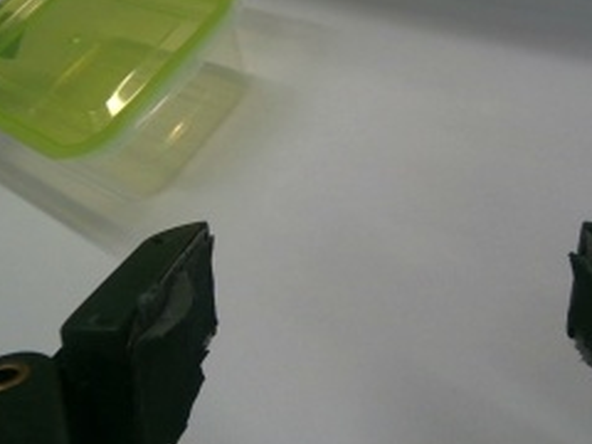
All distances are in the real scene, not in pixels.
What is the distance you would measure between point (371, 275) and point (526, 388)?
66 mm

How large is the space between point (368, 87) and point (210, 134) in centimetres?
8.0

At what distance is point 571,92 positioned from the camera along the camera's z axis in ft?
0.67

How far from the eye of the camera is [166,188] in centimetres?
25.9

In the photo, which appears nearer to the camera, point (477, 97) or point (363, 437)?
point (363, 437)

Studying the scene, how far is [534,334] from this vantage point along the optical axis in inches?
6.38

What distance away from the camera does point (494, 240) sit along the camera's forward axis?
0.603 feet

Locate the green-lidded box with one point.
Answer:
(82, 48)

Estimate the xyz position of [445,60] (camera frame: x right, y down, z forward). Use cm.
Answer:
(6.8, -7.3, 23.8)

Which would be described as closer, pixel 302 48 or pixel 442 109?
pixel 442 109

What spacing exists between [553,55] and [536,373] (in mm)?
136

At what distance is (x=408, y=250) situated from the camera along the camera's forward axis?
195 mm

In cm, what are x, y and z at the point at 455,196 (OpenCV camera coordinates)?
(6.1, -1.0, 19.9)

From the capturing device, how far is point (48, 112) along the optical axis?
0.813 ft

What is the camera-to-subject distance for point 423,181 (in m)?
0.21

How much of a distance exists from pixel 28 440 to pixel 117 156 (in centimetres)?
24.1

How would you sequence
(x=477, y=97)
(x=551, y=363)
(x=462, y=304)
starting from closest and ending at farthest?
(x=551, y=363), (x=462, y=304), (x=477, y=97)

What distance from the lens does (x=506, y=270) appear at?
0.578 ft
